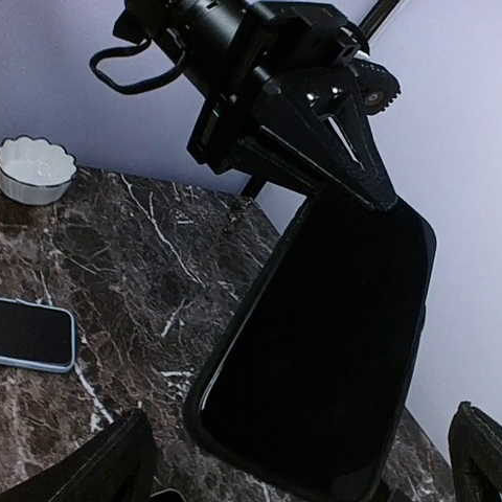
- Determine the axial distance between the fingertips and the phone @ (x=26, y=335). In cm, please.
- 15.2 centimetres
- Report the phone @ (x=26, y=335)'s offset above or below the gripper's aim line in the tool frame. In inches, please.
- 4.2 inches down
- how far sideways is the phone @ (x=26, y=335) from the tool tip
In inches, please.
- 10.9 inches left
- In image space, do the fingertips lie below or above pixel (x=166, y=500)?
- above
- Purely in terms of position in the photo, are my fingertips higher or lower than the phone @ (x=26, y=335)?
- lower
